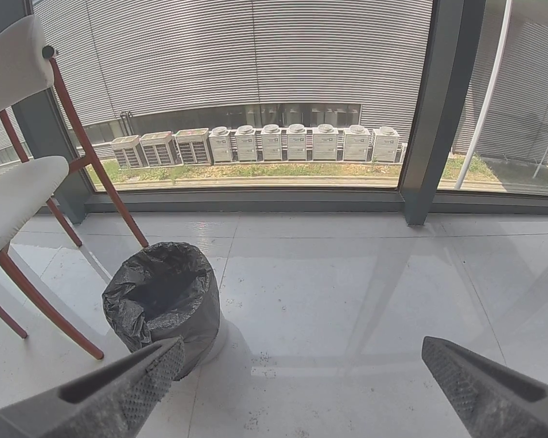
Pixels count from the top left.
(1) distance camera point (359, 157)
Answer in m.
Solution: 0.822 metres
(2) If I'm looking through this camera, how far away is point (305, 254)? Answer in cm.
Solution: 77.1 centimetres
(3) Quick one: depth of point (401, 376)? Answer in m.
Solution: 0.469 metres
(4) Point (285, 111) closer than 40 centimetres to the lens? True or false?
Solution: false
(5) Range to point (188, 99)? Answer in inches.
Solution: 29.6 inches
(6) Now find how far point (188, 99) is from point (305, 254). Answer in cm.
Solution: 61.9 centimetres
